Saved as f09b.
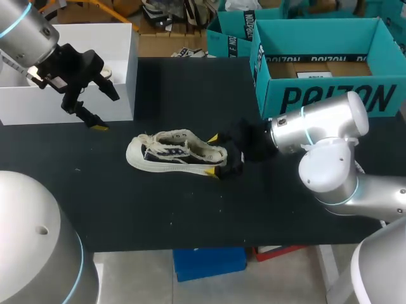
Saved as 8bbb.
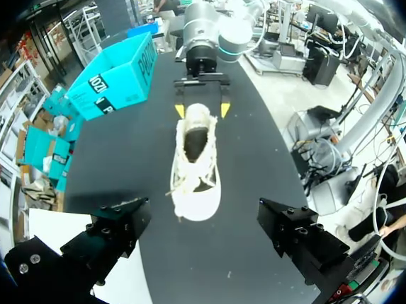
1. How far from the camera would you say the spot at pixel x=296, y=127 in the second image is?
About 95.5 centimeters from the camera.
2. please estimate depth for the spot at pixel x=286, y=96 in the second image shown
It's about 146.6 centimeters away.
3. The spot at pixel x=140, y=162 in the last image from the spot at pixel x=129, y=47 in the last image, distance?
That's roughly 65.4 centimeters.
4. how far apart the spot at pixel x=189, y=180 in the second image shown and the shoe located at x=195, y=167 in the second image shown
Just about 2.5 centimeters.
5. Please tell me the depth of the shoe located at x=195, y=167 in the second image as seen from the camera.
That's 24.2 centimeters.
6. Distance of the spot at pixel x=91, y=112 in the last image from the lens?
42.5 centimeters.
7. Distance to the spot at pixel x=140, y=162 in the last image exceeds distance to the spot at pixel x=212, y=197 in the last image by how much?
9.7 centimeters more distance.
